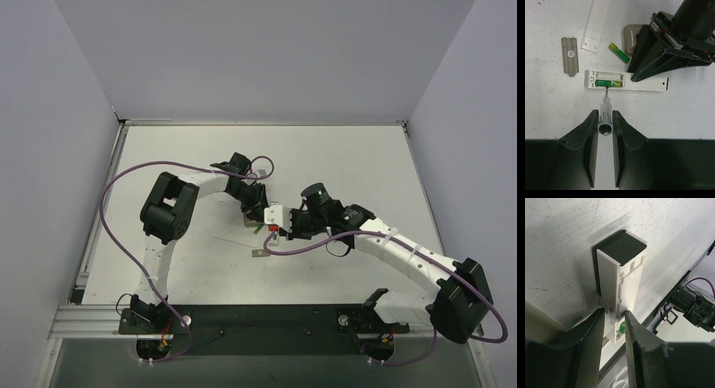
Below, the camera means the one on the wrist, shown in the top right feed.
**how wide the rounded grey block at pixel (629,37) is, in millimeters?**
25mm

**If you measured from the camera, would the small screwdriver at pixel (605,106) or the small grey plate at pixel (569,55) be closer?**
The small screwdriver

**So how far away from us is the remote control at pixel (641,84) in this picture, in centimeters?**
27.0cm

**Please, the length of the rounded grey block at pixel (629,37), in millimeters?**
47mm

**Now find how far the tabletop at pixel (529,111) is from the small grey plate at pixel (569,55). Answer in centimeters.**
10.7cm

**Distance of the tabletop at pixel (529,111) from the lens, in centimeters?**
24.1cm

